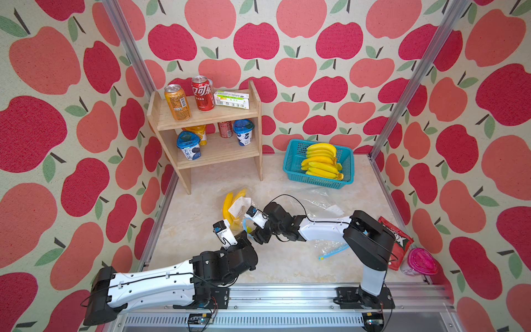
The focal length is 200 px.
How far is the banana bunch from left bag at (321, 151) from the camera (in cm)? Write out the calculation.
True span ≈ 15.9 cm
Edges: (306, 151), (336, 151)
Span in pixels = 336 - 306 = 30 px
Distance = focal length * true span / span in pixels = 200 * 15.9 / 30 = 106.0 cm
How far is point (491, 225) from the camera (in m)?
0.606
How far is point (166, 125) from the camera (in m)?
0.737
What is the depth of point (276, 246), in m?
0.891
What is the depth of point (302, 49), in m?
0.846
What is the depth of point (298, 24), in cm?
78.2
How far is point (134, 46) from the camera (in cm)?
80.1
